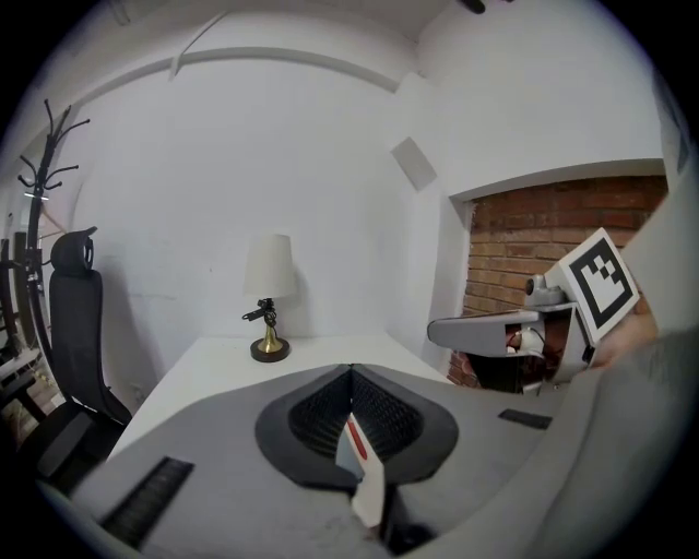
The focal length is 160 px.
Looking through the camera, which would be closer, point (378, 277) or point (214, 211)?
point (214, 211)

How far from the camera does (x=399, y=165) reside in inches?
28.11

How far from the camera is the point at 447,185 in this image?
0.626 meters

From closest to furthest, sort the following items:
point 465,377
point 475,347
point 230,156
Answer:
point 475,347 → point 230,156 → point 465,377

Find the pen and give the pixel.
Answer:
[356, 440]

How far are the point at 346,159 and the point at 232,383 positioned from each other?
35.36 inches

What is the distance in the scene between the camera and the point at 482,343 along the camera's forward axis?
0.350ft

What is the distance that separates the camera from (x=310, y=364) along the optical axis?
482 mm

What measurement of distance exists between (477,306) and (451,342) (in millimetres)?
698

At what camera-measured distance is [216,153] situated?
1.468 ft

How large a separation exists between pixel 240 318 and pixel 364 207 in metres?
0.679

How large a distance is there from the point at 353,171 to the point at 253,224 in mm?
467

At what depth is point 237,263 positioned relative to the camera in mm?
541

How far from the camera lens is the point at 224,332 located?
1.773 ft

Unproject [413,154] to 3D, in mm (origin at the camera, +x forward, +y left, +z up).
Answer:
(610, -284, 563)

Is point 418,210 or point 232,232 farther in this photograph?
point 418,210

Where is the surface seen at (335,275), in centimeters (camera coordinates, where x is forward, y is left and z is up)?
(67.2, 5.9, 1.4)

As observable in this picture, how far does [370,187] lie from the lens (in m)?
0.678
